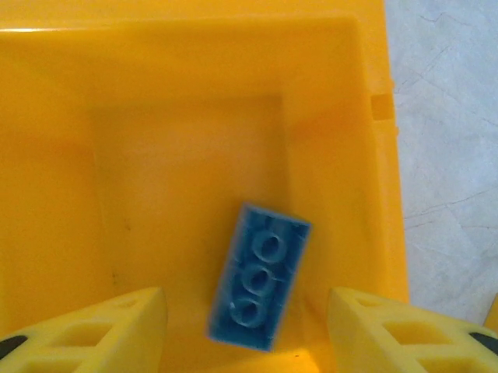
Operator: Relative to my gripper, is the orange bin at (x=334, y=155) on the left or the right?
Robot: Right.
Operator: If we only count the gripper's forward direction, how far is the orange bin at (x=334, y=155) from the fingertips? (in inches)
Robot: About 1.4 inches, forward only.
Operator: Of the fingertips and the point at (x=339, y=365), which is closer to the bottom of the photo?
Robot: The point at (x=339, y=365) is nearer the bottom of the photo than the fingertips.
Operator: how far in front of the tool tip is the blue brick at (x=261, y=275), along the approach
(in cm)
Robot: Roughly 3.1 centimeters ahead of the tips.
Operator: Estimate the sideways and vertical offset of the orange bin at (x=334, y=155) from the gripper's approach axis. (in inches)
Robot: The gripper should go 1.2 inches right and 1.4 inches up.
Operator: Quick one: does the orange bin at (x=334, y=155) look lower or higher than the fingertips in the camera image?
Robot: The orange bin at (x=334, y=155) is higher in the camera image.
